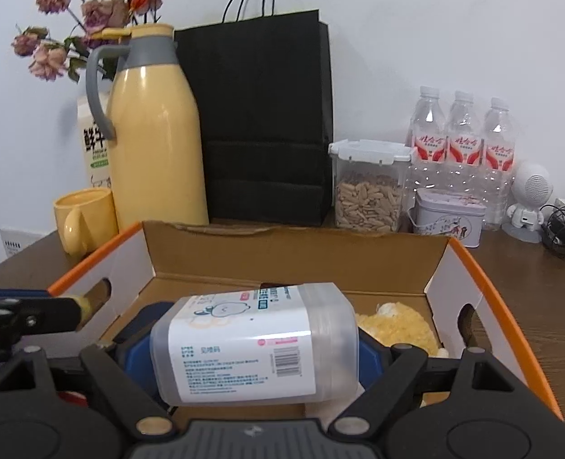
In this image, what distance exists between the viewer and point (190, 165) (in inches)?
17.59

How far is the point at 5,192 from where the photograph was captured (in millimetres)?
901

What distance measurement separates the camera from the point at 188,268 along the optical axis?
0.360 meters

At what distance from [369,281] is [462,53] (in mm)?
441

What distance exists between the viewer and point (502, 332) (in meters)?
0.179

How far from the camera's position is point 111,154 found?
0.410 m

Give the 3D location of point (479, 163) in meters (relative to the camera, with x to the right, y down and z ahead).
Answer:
(0.326, -0.112, 0.478)

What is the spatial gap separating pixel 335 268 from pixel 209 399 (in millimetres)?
243

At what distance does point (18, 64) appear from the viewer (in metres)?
0.692

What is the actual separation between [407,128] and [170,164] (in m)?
0.396

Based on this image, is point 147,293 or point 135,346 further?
point 147,293

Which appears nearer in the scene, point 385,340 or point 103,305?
point 385,340

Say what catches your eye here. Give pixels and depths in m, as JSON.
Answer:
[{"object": "white wall plate", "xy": [13, 242], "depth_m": 0.969}]

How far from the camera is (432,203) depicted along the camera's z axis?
1.465 ft

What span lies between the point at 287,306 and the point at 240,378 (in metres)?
0.032

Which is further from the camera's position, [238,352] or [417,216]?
[417,216]

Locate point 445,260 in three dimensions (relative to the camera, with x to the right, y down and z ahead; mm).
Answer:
(161, 28, 301)

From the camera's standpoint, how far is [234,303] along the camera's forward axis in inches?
5.10
